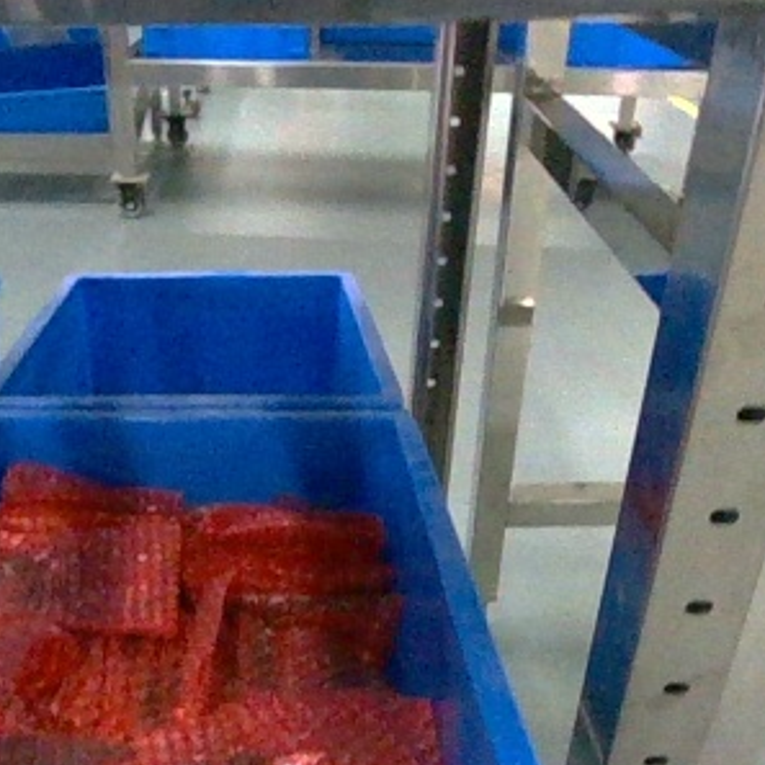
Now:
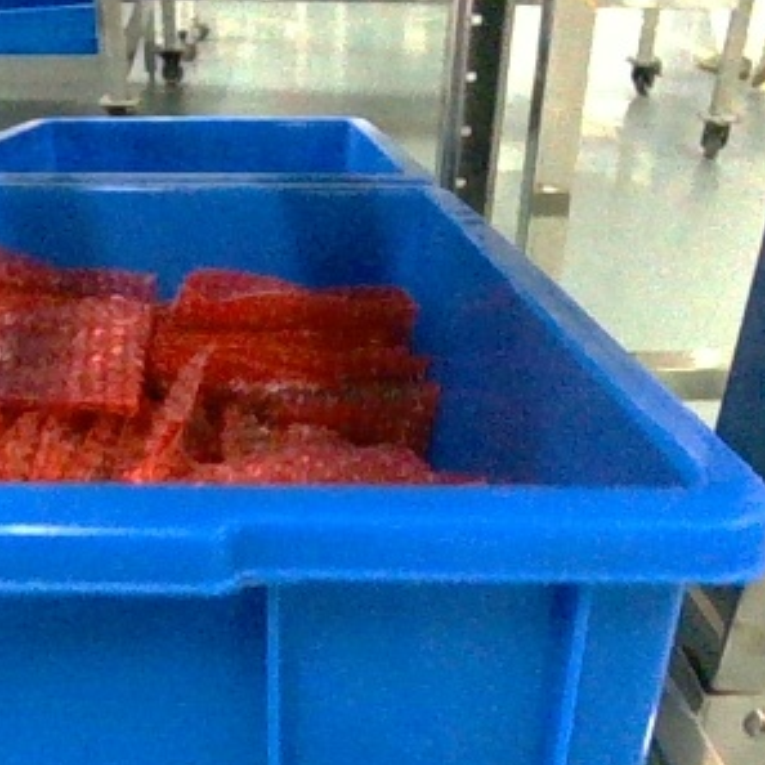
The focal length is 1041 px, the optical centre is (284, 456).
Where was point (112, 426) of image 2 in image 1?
[156, 642]
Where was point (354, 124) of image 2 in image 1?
[343, 286]
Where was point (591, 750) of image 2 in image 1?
out of view
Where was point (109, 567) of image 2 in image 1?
out of view
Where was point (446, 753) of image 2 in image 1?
out of view
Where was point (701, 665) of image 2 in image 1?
out of view
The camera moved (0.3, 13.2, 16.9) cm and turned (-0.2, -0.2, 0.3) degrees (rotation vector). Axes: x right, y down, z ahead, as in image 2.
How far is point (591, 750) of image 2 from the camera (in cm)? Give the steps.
Same point in image 1: out of view, so can't triangulate
Estimated depth ≈ 23.9 cm
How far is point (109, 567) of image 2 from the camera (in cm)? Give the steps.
Same point in image 1: out of view, so can't triangulate
Estimated depth ≈ 19.9 cm
